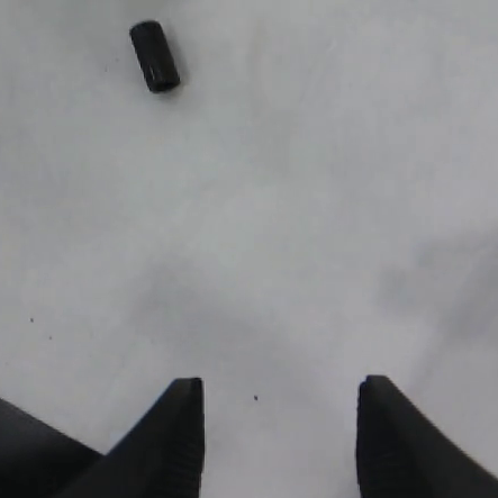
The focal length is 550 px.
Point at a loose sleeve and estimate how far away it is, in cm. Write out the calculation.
Pixel: (154, 56)
Edges: (138, 62), (171, 51)
Size in the image = sqrt((171 - 138)^2 + (62 - 51)^2) = 35 px
Actual size ≈ 1.8 cm
Depth = focal length * actual size / size in the image = 550 * 1.8 / 35 = 28.3 cm
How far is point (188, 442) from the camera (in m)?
0.10
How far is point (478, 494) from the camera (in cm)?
7.5
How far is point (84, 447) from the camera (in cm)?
30.2
